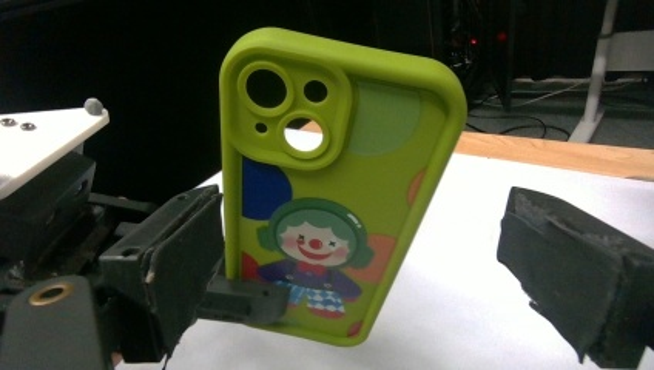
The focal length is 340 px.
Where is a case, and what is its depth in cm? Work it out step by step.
Location: (340, 191)
Opposite edges: (222, 169), (425, 210)
Apparent size = √((425 - 222)² + (210 - 169)²) = 207 px
Actual size ≈ 7.3 cm
Distance from the camera = focal length · actual size / apparent size = 340 · 7.3 / 207 = 12.0 cm
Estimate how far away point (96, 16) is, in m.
0.896
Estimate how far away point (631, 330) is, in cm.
6.3
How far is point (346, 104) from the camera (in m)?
0.096
